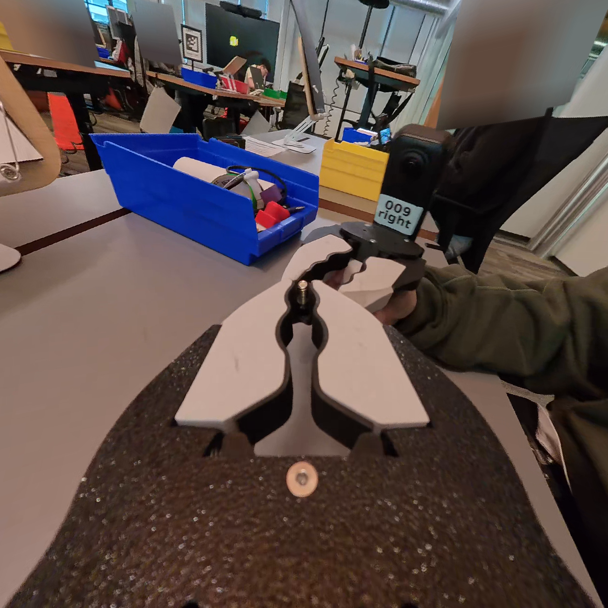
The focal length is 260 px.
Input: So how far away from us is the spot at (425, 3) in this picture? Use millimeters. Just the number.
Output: 4740
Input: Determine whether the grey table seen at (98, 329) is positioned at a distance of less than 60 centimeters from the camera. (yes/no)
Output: yes
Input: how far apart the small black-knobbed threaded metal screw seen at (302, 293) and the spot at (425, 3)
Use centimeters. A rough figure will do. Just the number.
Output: 759
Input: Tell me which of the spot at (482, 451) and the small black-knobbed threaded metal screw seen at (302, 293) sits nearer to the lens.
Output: spot at (482, 451)
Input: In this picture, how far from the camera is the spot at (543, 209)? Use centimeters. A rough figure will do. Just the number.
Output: 321
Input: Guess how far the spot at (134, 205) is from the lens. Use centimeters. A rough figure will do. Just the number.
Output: 41
